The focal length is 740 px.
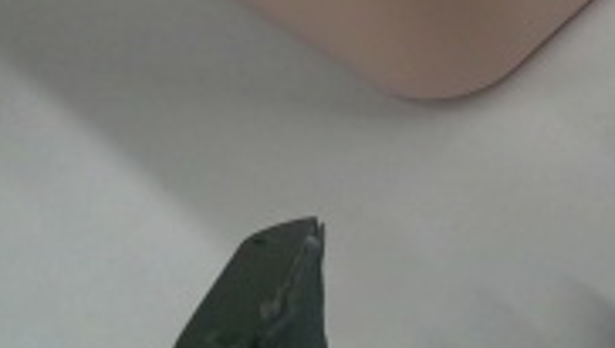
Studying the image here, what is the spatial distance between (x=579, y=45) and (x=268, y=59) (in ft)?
0.23

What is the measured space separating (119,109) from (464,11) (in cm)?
8.6

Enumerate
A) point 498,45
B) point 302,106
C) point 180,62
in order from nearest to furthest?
point 498,45 < point 302,106 < point 180,62

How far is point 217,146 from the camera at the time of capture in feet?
0.53

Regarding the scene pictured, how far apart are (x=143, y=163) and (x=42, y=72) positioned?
0.05 metres

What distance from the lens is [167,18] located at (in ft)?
0.63

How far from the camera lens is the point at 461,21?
0.420ft

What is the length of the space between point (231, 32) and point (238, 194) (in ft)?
0.16

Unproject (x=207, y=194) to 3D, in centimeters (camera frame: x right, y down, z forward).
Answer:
(-1.9, 0.4, 15.4)

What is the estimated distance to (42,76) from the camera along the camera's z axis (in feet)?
0.63

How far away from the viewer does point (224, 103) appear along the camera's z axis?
0.17m

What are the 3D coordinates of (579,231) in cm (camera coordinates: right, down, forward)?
(4.8, 1.0, 12.3)

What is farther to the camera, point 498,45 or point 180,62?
point 180,62

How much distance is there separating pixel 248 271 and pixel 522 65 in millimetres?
90

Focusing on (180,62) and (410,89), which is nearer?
(410,89)

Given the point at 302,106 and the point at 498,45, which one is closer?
the point at 498,45

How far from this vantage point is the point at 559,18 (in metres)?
0.14

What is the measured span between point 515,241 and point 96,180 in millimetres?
90

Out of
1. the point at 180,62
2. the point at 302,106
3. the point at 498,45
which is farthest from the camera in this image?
the point at 180,62

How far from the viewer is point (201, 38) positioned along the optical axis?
0.605 ft

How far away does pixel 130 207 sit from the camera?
0.16m

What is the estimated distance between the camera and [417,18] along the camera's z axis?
5.00 inches

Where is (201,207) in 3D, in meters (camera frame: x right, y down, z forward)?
(-0.020, 0.007, 0.152)
